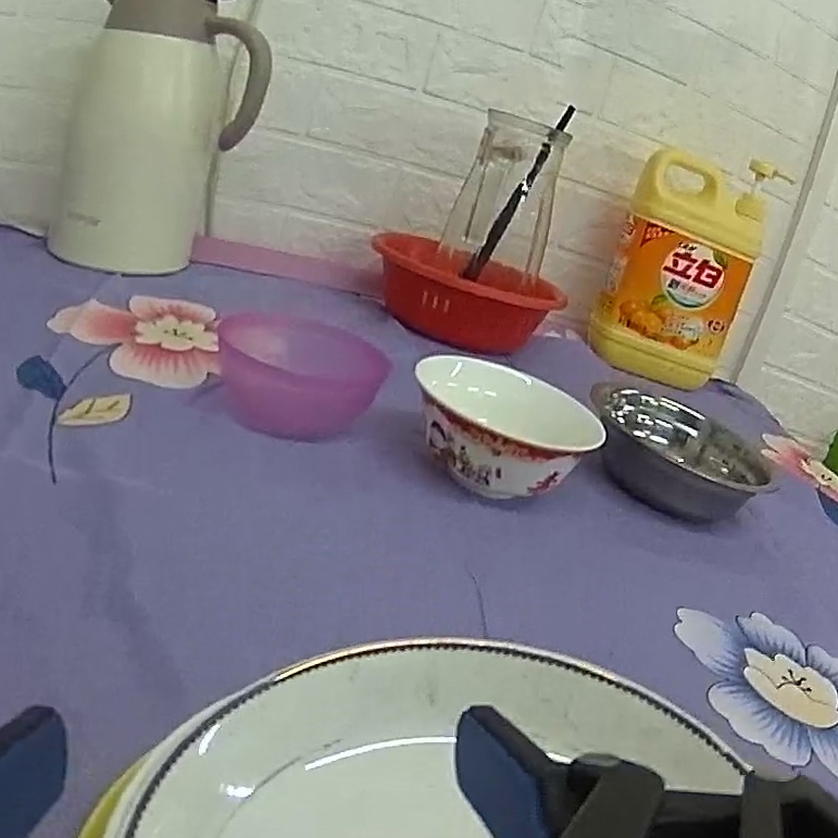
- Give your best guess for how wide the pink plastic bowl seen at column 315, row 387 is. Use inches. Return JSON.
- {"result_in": 3.4}
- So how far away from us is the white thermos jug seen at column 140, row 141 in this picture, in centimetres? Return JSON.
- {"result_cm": 60.0}
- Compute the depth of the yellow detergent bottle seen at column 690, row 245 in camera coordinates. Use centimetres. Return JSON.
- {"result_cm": 70.4}
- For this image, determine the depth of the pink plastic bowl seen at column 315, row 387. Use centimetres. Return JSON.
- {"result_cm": 42.3}
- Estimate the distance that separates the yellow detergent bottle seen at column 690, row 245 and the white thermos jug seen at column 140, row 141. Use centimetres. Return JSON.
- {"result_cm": 52.8}
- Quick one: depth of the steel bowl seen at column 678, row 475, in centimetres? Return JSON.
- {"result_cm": 45.7}
